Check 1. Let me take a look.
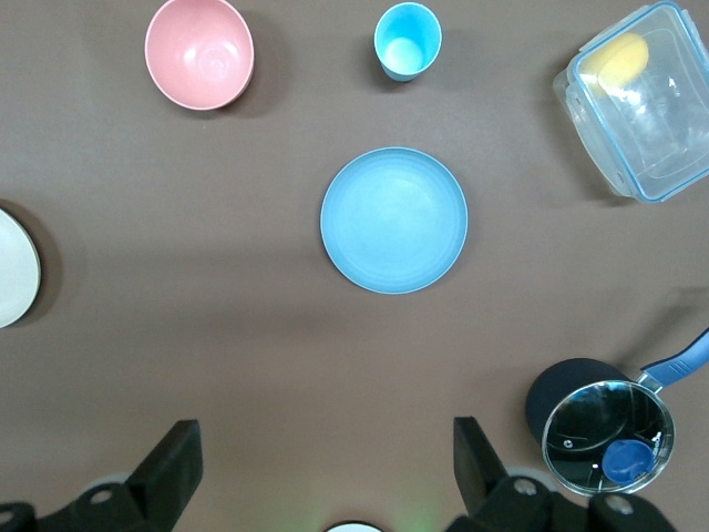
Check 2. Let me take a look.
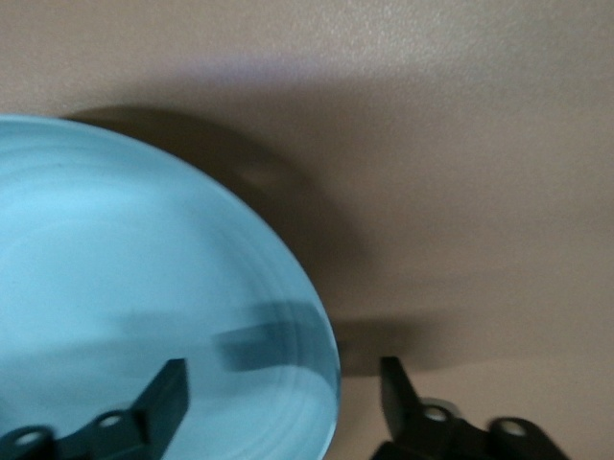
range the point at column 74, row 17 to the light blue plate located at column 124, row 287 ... 10.2 cm
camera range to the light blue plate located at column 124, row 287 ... 15.8 cm
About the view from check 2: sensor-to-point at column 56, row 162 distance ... 13.6 cm
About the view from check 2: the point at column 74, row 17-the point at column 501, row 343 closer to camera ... the point at column 74, row 17
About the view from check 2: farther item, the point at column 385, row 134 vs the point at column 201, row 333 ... the point at column 201, row 333
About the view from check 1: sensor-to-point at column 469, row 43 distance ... 55.9 cm
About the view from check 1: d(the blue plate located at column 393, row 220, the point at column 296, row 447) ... 39.1 cm
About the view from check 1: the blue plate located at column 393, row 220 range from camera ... 60.8 cm
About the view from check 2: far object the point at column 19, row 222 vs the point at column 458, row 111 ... the point at column 19, row 222
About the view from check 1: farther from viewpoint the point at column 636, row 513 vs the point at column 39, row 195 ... the point at column 39, row 195
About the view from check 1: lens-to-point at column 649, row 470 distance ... 54.0 cm
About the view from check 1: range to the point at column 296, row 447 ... 68.2 cm
